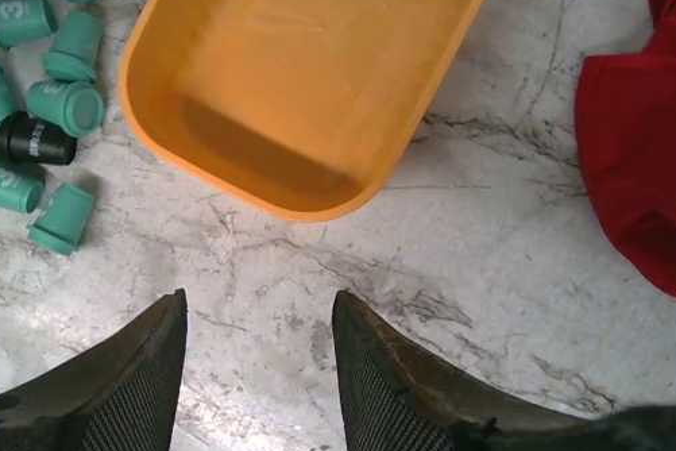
**If the goal is clearance from the red cloth at pixel (634,99), is the correct sideways move for the gripper right or left?**
left

**right or left: where does the orange storage basket at pixel (286,60) have to go to get to the black cup-shaped capsule at pixel (29,139)?**
left

**Image-space vertical direction needed to move the orange storage basket at pixel (286,60) onto the black cup-shaped capsule at pixel (29,139): up or down?**
down

